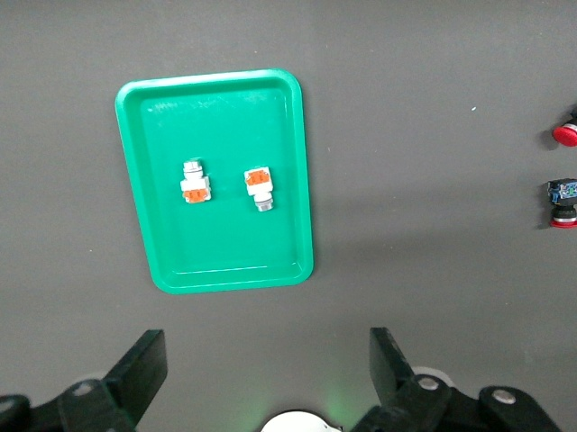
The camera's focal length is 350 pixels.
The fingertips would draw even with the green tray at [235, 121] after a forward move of 37.8 cm.
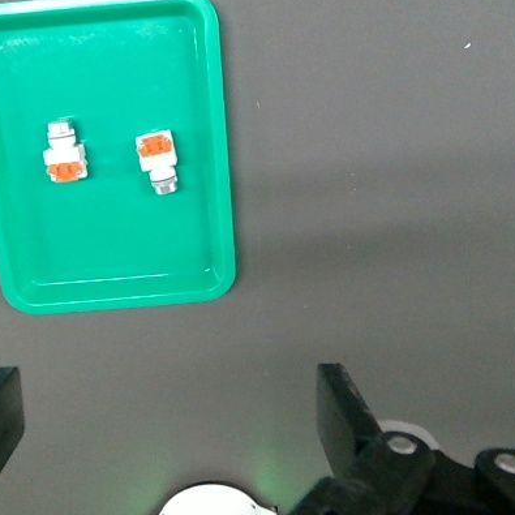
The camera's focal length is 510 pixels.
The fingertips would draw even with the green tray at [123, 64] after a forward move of 37.7 cm.
